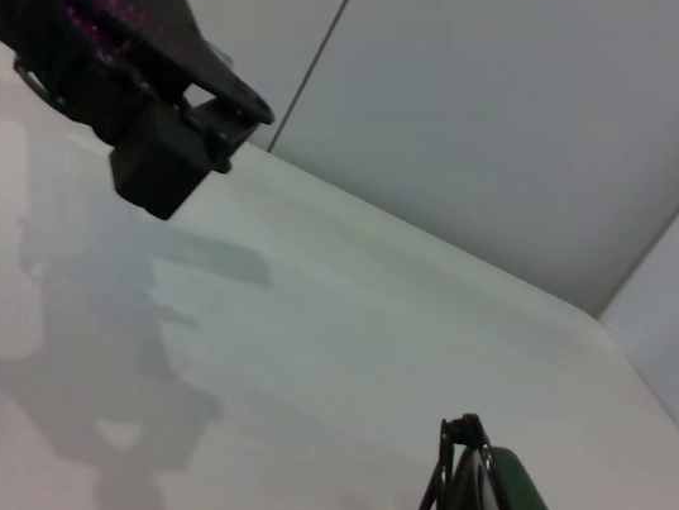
depth of the surface at (183, 448): 13.2 inches
the surface at (452, 377) depth from viewpoint: 21.0 inches
the surface at (484, 298) z-depth: 28.0 inches
the surface at (527, 320) camera distance: 28.4 inches
real distance the surface at (498, 394) to the surface at (452, 377): 1.6 inches
measured distance the surface at (181, 463) to the surface at (484, 298): 17.2 inches
